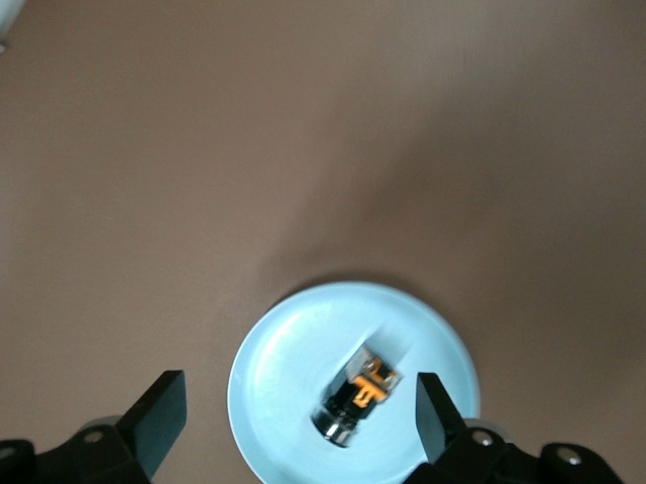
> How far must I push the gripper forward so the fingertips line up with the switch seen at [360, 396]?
Roughly 10.1 cm
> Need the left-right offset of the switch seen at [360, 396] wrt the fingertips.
3.4 cm right
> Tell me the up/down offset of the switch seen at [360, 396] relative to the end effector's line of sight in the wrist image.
5.1 cm down
